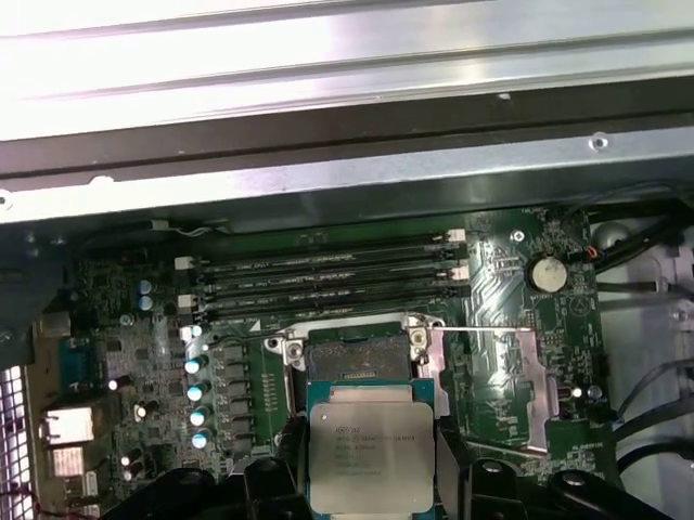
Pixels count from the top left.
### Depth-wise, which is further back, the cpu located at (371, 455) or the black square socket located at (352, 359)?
The black square socket

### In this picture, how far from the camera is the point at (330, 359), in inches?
10in

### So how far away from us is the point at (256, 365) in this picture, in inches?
10in

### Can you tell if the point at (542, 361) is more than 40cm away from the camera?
No

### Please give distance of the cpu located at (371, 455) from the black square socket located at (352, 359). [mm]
97mm

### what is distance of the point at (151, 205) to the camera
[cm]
10cm

